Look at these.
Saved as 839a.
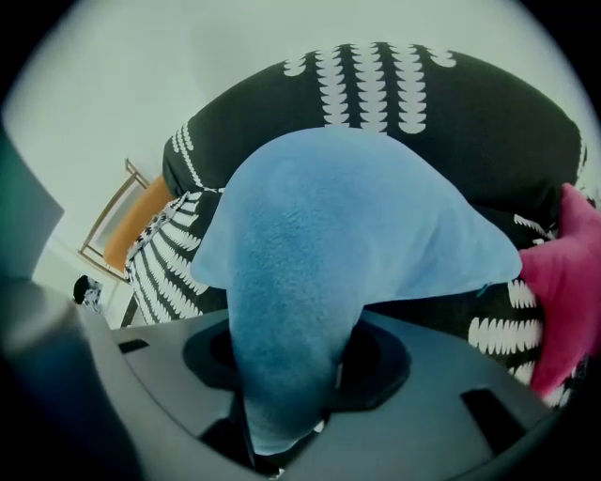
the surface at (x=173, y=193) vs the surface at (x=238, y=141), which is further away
surface at (x=173, y=193)
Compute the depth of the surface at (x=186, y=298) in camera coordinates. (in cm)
25.6
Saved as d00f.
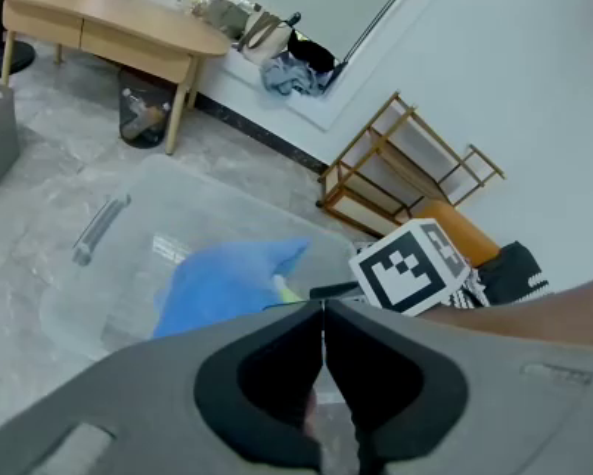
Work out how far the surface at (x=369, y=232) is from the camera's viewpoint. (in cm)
130.0
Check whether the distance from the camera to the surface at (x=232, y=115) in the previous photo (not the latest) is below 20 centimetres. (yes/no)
no
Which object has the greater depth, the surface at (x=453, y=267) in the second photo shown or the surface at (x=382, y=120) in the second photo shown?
surface at (x=382, y=120) in the second photo shown
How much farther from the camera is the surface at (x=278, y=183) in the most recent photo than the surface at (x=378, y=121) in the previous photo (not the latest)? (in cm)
96.0
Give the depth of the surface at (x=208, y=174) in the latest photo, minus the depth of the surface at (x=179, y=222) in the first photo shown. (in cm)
47.1
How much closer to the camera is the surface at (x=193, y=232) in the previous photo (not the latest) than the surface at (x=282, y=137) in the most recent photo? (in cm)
86.2
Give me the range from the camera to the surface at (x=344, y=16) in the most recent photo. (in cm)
78.2
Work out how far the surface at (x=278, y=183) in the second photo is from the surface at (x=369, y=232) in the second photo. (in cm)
61.1
